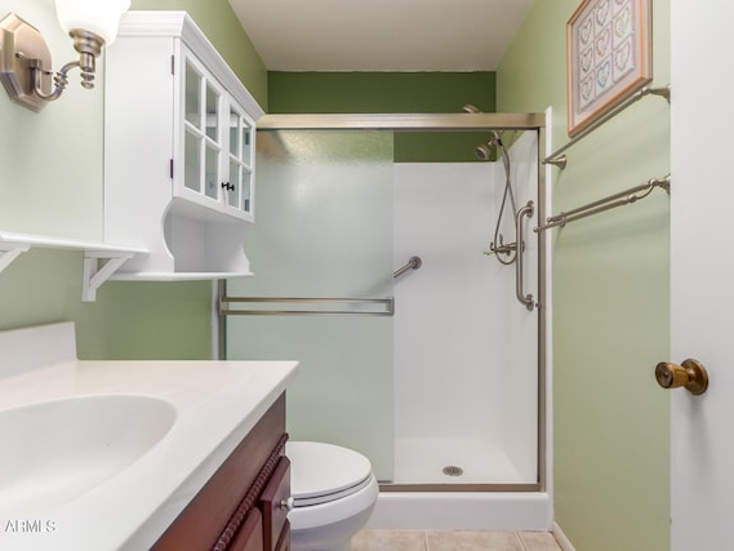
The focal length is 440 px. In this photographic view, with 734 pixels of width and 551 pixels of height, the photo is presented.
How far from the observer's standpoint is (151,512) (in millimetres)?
411

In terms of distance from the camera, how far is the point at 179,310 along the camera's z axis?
1643mm

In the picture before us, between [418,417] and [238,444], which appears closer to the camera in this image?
[238,444]

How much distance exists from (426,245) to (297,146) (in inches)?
41.6

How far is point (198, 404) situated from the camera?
719 millimetres

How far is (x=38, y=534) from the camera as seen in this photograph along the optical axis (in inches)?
14.3

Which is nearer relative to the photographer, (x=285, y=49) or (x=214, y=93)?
(x=214, y=93)

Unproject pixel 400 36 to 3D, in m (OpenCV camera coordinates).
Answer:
(0.18, -1.27, 2.36)

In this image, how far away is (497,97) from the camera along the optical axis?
270cm

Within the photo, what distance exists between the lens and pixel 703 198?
0.79 metres

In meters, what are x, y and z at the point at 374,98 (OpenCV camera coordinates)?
(0.05, -1.10, 2.75)

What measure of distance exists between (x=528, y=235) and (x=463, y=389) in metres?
1.10

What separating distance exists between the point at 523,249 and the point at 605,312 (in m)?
0.78

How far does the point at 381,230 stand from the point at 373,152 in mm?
349

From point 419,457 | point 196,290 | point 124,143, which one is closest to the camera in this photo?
point 124,143

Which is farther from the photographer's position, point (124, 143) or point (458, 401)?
point (458, 401)

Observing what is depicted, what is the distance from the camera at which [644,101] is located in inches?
45.5

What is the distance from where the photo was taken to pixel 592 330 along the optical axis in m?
1.46

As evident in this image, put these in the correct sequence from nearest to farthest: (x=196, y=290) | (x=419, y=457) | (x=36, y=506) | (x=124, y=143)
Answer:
(x=36, y=506), (x=124, y=143), (x=196, y=290), (x=419, y=457)

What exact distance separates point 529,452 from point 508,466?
0.97 ft

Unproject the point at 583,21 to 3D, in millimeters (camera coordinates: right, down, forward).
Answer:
(736, -862, 1484)

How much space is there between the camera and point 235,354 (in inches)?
79.2

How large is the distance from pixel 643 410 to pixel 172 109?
146 centimetres
